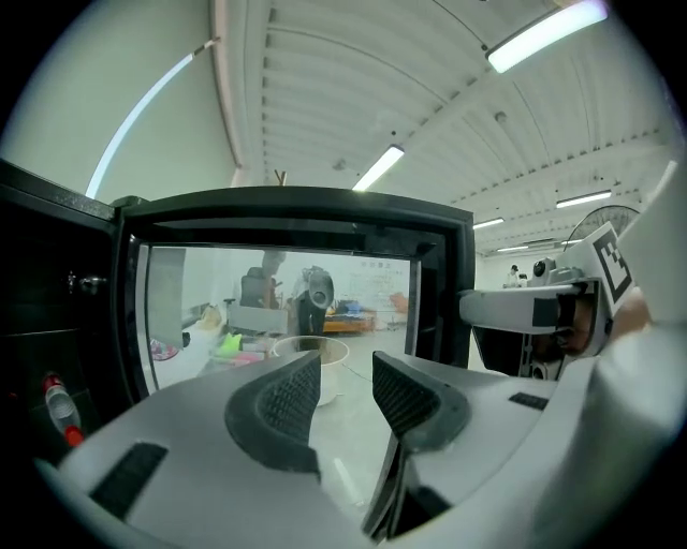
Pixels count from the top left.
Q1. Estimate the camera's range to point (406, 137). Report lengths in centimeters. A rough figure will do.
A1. 169 centimeters

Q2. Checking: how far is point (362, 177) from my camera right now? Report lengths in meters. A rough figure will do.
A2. 2.20 meters

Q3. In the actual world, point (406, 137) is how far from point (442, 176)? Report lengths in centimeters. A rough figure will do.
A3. 107 centimeters

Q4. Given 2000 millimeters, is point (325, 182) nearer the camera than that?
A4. no

